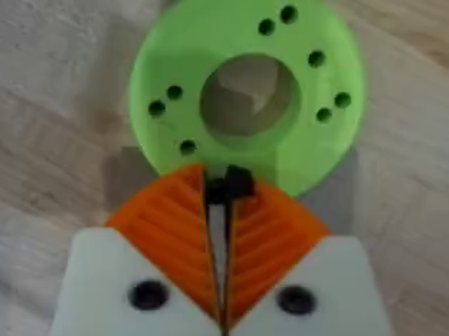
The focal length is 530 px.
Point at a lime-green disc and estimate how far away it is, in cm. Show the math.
Location: (245, 16)
Edge pixels: (136, 62), (363, 100)
Span in pixels = sqrt((363 - 136)**2 + (100 - 62)**2) = 230 px
Actual span ~ 8.4 cm
Depth = focal length * actual span / span in pixels = 530 * 8.4 / 230 = 19.4 cm
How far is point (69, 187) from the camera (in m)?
0.219
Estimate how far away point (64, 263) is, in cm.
23.2
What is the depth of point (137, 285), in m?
0.148
